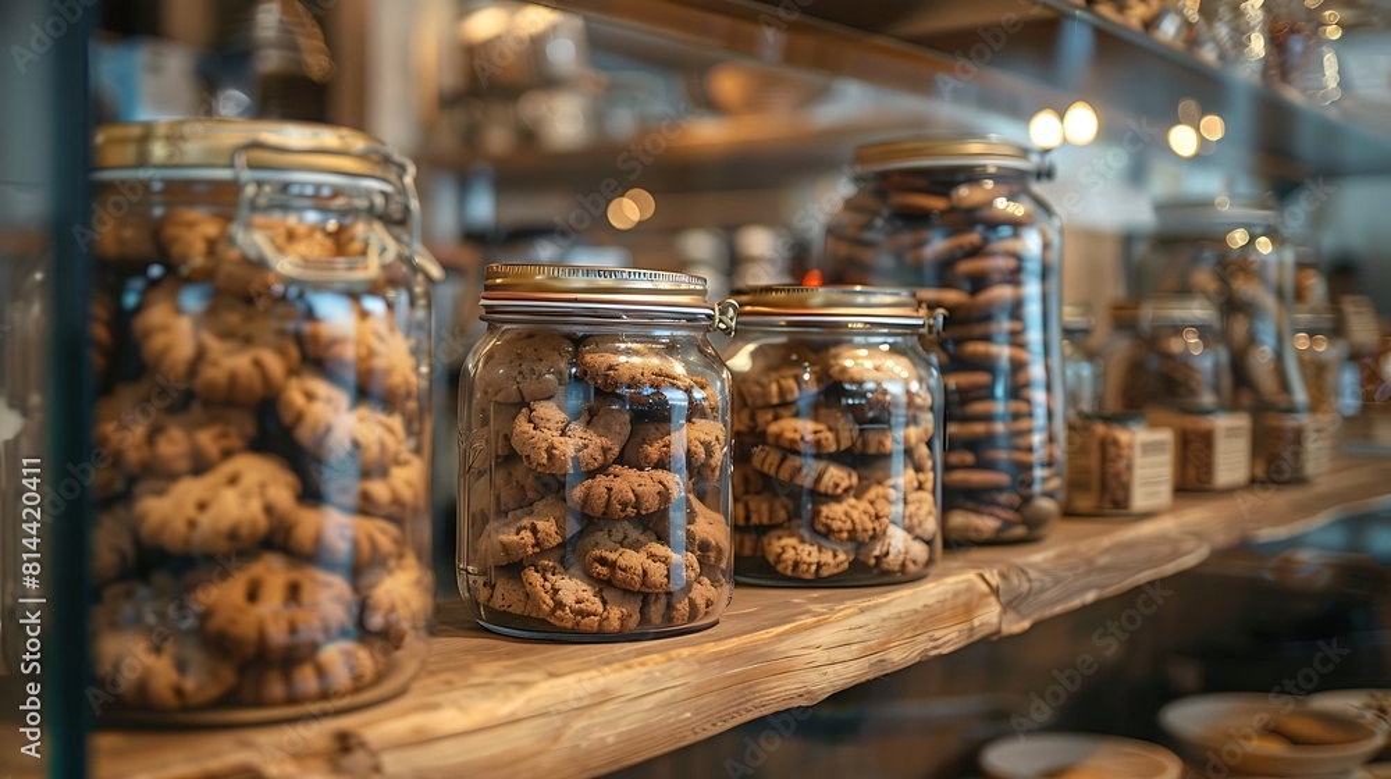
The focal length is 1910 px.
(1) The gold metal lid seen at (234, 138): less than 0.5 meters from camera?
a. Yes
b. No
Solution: b.
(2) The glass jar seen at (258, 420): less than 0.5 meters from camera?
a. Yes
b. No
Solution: b.
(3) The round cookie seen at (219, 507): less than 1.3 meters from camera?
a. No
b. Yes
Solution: b.
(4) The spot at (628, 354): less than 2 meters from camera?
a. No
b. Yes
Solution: b.
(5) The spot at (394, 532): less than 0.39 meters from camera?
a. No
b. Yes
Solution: a.
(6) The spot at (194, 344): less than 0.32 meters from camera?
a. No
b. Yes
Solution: a.
